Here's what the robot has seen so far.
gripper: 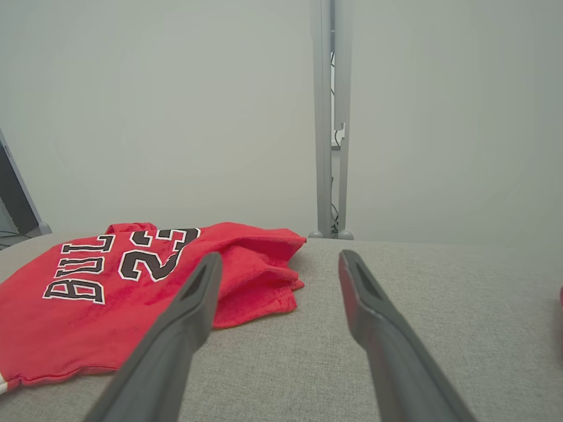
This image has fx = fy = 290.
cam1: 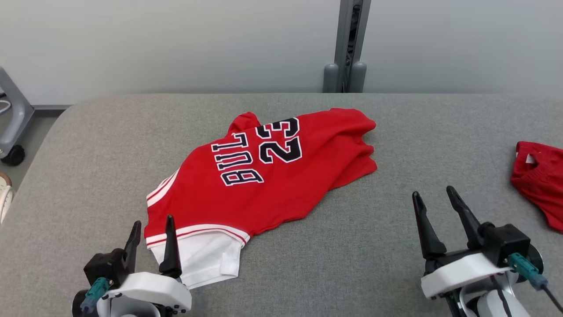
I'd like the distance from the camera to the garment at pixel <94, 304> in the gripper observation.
The z-distance from the camera to the garment at pixel <94, 304> in the gripper observation is 27.8cm.
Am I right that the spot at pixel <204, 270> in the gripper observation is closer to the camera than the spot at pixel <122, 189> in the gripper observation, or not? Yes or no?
Yes
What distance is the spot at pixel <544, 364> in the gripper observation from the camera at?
In camera coordinates, the spot at pixel <544, 364> in the gripper observation has a depth of 20.5cm.
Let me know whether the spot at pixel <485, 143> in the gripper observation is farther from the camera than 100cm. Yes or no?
No
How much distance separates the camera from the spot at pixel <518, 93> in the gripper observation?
The spot at pixel <518, 93> in the gripper observation lies at roughly 53.7cm from the camera.
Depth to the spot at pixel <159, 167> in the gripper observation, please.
Measured from the camera, the spot at pixel <159, 167> in the gripper observation is 77.9cm away.
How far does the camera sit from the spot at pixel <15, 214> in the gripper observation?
The spot at pixel <15, 214> in the gripper observation is at a depth of 147.5cm.
